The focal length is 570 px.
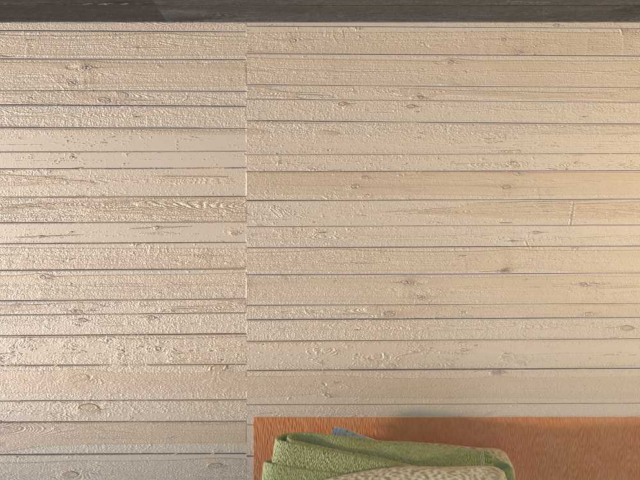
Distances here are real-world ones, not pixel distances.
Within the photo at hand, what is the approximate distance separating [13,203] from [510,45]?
0.83 metres

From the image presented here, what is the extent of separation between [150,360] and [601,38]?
882 millimetres

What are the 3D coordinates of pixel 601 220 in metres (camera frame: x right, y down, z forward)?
(0.45, -0.03, 0.91)

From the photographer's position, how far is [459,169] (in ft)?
2.99

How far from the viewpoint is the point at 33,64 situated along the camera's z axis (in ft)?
2.98

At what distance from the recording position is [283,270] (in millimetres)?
911

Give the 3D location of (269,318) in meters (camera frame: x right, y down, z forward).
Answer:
(-0.08, 0.13, 0.91)

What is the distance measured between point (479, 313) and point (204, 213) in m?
0.47

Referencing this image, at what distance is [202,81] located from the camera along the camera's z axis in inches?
35.8

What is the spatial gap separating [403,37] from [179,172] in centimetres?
42

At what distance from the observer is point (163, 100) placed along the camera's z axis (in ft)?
2.98

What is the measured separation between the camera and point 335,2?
2.73 ft

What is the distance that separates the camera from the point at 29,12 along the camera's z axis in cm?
87

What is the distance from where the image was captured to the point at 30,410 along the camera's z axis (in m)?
0.91

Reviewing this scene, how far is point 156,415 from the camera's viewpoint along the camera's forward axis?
2.99ft

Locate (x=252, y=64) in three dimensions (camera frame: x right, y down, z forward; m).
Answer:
(-0.11, -0.28, 0.91)

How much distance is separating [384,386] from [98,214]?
1.74 ft

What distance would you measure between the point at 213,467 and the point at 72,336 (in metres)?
0.31
